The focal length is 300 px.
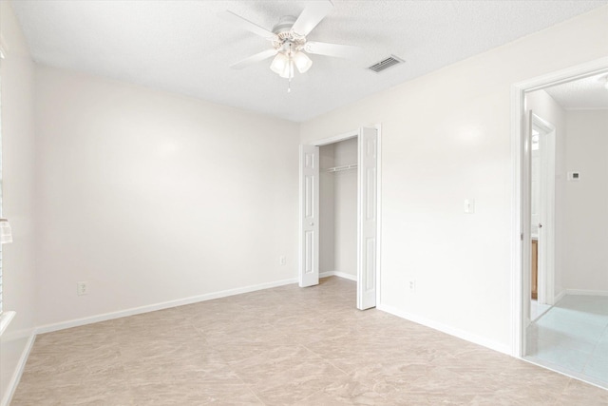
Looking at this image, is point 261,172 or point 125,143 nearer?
point 125,143

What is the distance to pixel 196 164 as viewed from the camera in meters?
3.96

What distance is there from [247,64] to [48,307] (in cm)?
306

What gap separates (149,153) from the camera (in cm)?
361

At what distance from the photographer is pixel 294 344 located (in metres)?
2.78

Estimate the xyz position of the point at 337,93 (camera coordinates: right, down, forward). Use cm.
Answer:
(42, -135, 374)

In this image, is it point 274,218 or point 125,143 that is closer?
point 125,143

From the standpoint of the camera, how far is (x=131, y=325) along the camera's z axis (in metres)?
3.20

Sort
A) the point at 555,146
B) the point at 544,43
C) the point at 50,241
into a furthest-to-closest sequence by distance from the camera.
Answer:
1. the point at 555,146
2. the point at 50,241
3. the point at 544,43

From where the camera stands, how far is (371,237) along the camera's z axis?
3.73 meters

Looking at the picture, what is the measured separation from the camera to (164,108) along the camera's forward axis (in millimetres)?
3709

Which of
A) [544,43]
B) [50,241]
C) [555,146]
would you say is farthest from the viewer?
[555,146]

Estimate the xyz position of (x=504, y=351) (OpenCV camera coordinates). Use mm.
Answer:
(1703, 1256, 2570)

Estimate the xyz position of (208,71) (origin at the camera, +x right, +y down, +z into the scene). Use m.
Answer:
(-0.98, -1.35, 3.12)

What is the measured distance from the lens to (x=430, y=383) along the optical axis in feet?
7.11

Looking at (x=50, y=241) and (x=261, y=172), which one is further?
(x=261, y=172)

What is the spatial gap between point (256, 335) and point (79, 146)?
2675mm

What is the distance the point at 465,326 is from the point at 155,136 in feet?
12.9

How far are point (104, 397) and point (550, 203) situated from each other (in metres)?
4.93

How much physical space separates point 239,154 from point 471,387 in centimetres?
365

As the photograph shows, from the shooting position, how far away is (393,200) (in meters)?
3.54

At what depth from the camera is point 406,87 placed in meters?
3.40

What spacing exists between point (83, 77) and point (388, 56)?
3130 mm
